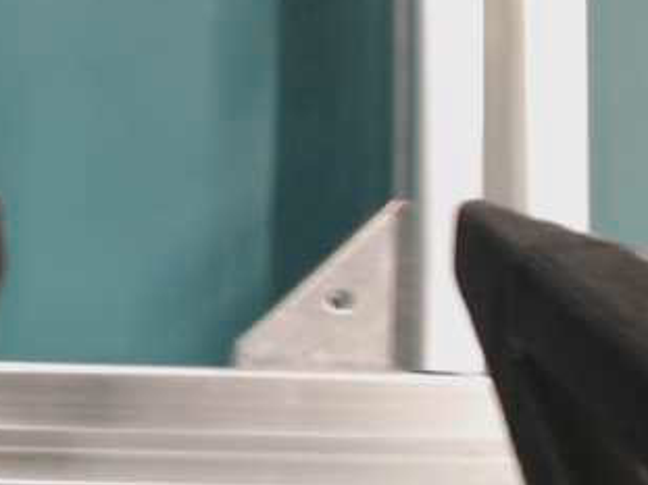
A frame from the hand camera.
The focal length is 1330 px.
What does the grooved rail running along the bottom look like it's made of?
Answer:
Metal, probably aluminium
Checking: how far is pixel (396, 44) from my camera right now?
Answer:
24.7 centimetres
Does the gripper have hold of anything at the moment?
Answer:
Nothing that can be seen
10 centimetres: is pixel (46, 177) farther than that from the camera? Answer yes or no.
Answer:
yes
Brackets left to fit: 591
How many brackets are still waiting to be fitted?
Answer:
There are 591 brackets left to fit.
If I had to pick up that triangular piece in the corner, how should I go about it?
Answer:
Check whether it's fastened to the frame first, then grip it by its flat faces and mind the pointed corners.
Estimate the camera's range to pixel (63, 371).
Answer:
21.6 centimetres
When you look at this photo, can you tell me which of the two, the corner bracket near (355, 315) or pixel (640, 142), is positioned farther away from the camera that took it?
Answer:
pixel (640, 142)
